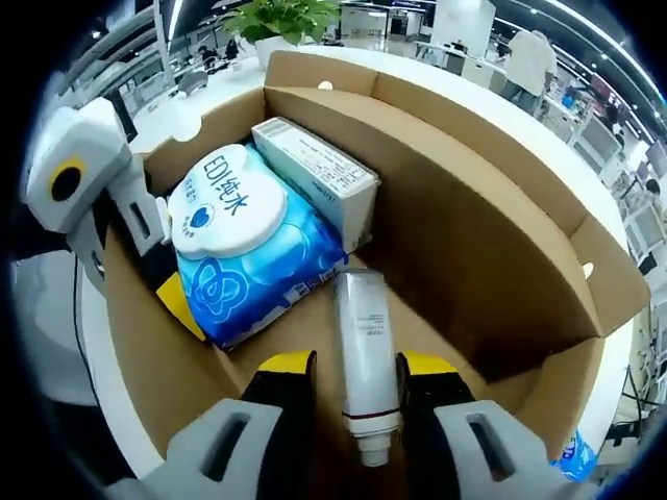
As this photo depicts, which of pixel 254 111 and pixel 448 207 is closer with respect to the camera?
pixel 448 207

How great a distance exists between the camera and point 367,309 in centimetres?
11.2

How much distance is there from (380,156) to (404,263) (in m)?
0.072

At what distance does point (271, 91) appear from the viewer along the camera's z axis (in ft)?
0.444

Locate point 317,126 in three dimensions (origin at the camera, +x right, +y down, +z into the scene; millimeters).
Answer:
(-22, -86, 127)

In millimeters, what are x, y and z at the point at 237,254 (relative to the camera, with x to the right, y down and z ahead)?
(-56, 0, 98)

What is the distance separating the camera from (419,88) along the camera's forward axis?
7.45 inches

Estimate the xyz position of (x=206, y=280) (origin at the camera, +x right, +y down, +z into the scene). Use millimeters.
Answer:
(-73, 13, 95)

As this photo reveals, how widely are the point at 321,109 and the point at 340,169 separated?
45 millimetres

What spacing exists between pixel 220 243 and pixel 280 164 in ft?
0.226

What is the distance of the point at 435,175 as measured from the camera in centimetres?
8.9

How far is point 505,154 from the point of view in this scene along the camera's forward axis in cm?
16.2

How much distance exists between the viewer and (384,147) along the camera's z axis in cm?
10.0

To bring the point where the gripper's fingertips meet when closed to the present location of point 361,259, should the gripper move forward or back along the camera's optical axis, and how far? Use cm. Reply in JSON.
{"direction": "forward", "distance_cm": 3.1}

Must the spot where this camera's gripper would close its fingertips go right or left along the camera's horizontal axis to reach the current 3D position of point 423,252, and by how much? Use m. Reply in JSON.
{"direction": "right", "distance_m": 0.032}

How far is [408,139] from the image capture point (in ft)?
0.312

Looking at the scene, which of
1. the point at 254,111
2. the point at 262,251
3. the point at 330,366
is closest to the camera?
the point at 262,251

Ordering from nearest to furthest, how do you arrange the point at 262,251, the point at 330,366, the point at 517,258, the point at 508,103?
the point at 517,258 → the point at 262,251 → the point at 330,366 → the point at 508,103

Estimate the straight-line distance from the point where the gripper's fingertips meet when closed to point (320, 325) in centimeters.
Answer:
3.4

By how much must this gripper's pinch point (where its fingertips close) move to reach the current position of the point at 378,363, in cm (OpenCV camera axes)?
(0.3, -0.2, -2.8)

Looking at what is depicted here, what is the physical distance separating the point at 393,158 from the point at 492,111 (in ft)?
1.668

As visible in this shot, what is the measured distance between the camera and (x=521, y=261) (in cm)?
7.5

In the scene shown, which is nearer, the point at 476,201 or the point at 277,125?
the point at 476,201

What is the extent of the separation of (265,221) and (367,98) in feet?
0.661

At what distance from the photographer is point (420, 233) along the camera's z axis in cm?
11.9

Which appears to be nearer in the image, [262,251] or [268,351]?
[262,251]

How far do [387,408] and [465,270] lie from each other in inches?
3.21
